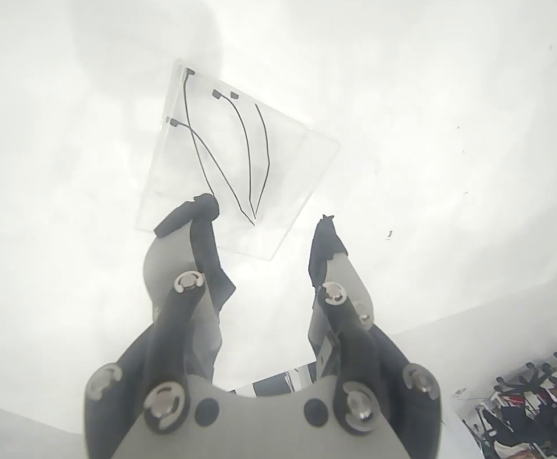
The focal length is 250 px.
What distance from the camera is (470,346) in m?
2.400

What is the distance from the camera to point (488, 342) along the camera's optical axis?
243.2 cm

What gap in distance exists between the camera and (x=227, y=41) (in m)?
0.141

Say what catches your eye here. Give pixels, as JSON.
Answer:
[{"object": "clear flat bag", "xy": [291, 172]}]

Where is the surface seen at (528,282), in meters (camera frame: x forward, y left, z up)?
(0.382, -0.356, -0.076)

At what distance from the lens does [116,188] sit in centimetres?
17.1

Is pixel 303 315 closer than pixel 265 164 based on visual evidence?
No

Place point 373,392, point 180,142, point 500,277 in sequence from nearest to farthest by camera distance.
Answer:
point 373,392 < point 180,142 < point 500,277

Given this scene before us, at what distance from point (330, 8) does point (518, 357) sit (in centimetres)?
400.9

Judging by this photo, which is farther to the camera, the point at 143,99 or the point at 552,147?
the point at 552,147

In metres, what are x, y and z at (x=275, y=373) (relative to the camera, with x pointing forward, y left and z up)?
(0.372, 0.006, -0.212)

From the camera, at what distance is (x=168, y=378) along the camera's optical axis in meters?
0.062

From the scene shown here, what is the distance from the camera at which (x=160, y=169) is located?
17.1cm

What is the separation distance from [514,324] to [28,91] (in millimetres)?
3214

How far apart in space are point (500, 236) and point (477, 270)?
2.15 inches

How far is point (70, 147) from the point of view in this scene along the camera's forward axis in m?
0.151

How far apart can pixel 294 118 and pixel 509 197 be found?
0.247 metres

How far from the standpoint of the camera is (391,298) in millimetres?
328
